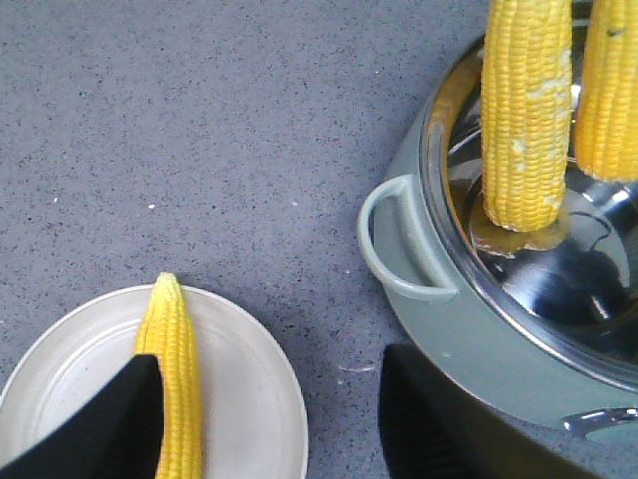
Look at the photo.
Assuming grippers parked at each side edge of the image and the closer one picks things up, will the left gripper pick up the cob? No.
Relative to the cob, is a leftward gripper move in the camera view a move away from or toward it? Away from.
